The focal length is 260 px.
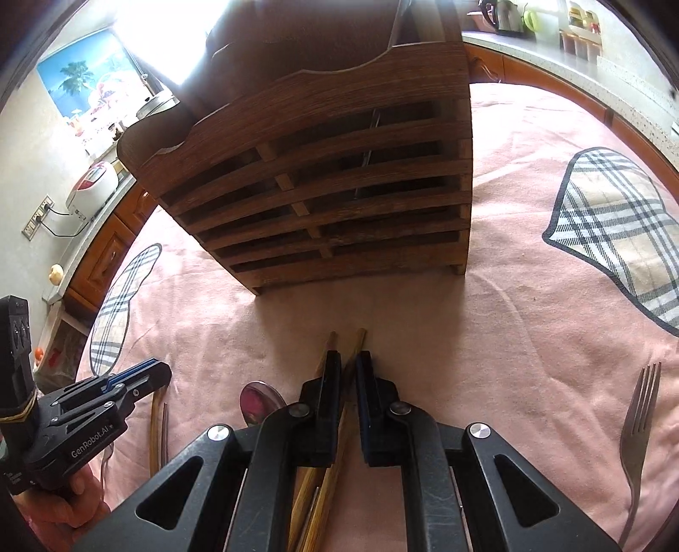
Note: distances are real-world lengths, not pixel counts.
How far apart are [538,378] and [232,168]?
152 millimetres

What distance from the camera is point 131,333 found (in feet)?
0.644

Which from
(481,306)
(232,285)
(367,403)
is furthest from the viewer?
(232,285)

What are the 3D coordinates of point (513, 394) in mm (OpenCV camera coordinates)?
(71, 44, 87)

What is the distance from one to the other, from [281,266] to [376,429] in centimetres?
9.5

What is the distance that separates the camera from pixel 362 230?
11.0cm

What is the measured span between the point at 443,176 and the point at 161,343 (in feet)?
0.728

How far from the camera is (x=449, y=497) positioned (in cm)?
4.2

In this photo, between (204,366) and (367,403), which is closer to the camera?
(367,403)

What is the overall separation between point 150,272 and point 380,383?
28.9 cm

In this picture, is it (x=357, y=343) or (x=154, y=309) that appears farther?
(x=154, y=309)

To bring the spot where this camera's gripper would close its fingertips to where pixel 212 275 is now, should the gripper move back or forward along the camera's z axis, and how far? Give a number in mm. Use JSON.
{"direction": "forward", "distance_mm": 62}

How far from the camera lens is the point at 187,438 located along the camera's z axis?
0.121 meters

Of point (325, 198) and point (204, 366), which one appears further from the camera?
point (204, 366)

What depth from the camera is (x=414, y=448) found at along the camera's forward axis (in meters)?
0.061

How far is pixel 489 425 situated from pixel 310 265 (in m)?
0.114

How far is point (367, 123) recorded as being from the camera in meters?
0.068

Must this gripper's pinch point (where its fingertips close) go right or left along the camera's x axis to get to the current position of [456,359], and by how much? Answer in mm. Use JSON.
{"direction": "right", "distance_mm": 48}

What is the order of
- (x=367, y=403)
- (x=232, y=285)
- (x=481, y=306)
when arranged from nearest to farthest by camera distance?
(x=367, y=403) < (x=481, y=306) < (x=232, y=285)

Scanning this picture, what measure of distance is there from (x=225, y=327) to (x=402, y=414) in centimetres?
12.8

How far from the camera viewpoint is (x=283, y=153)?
0.260 ft

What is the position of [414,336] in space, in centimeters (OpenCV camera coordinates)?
(3.2, 2.1, 11.7)

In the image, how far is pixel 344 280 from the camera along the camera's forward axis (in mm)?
146

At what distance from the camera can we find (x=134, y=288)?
242 mm

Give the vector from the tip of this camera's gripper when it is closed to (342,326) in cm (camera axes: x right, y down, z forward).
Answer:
(-0.2, -1.8, 0.2)

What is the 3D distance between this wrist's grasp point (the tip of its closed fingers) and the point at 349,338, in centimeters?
1.4

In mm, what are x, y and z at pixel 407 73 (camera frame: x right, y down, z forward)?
(18, -61, 52)
